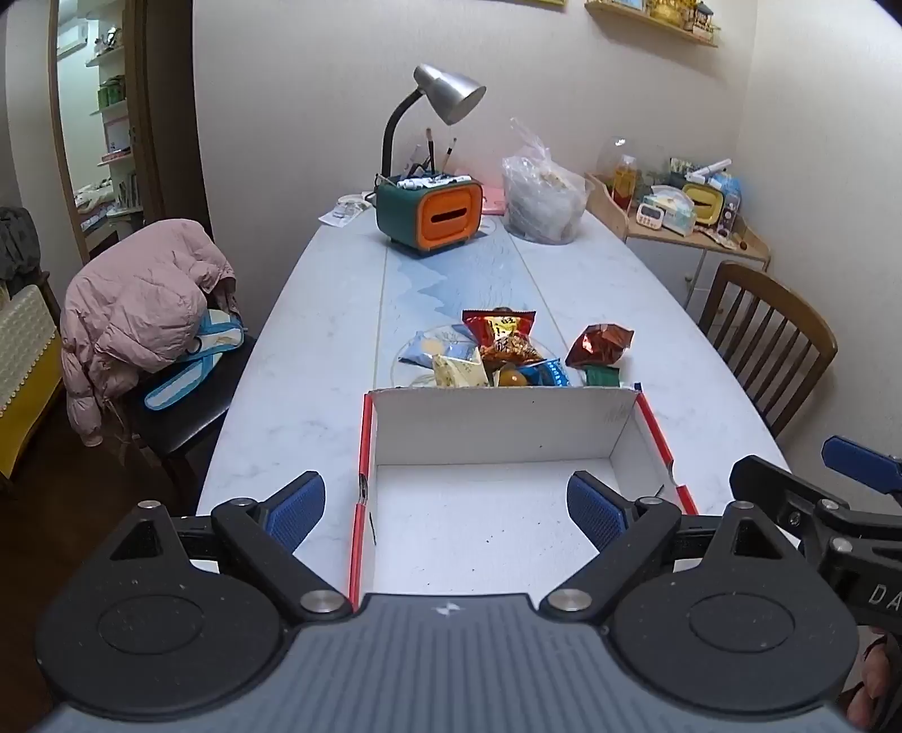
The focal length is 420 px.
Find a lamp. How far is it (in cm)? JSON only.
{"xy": [452, 95], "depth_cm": 82.6}
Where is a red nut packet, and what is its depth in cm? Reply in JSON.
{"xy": [602, 344], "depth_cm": 56.9}
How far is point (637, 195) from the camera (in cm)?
107.6
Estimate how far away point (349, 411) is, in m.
0.516
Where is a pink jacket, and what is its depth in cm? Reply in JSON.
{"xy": [136, 304], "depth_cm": 82.9}
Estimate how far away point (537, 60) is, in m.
0.980
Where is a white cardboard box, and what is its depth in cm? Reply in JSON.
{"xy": [465, 474], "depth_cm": 45.1}
